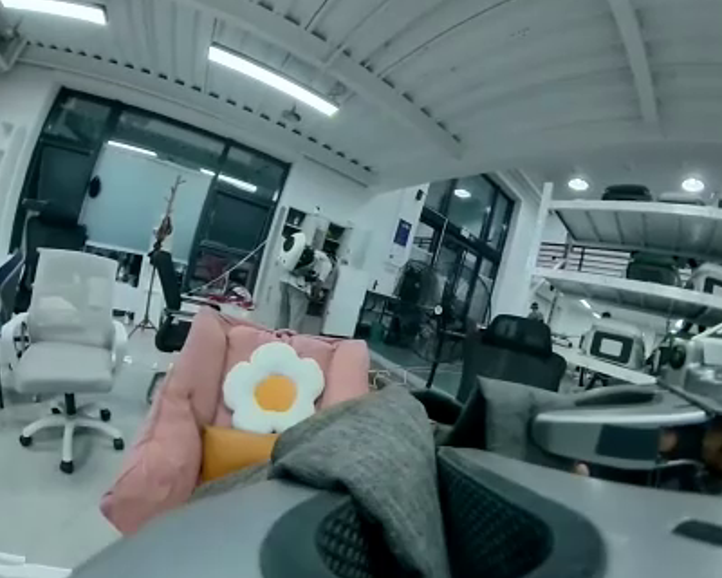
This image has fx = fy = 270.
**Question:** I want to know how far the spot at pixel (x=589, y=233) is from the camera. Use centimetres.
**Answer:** About 147.9 cm from the camera.

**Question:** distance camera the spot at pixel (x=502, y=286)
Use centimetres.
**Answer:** Approximately 681.7 cm.

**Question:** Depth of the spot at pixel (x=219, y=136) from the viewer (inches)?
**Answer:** The depth is 144.6 in.

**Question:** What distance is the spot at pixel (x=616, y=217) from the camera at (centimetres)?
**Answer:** Roughly 114.5 cm.

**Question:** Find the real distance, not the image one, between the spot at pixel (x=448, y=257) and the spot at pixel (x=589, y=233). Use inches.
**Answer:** Somewhere around 180.0 in.

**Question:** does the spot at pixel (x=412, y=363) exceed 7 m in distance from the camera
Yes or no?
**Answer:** No.

